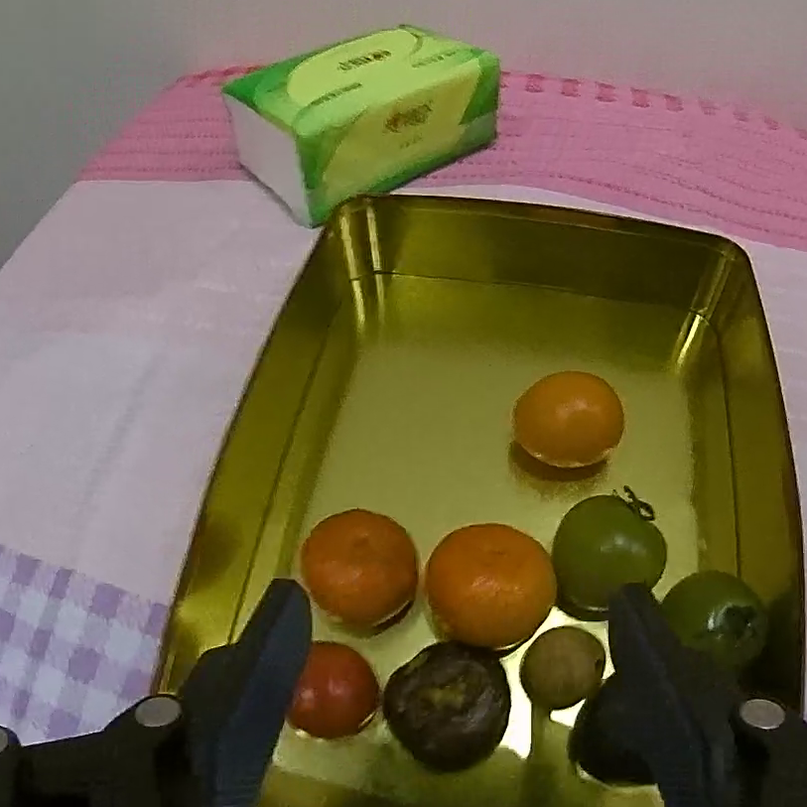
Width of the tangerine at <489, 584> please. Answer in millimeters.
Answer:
38 mm
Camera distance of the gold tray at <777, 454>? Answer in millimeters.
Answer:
179 mm
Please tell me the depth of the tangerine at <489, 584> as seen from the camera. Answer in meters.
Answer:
0.17 m
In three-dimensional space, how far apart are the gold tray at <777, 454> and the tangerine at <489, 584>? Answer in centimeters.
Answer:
10 cm
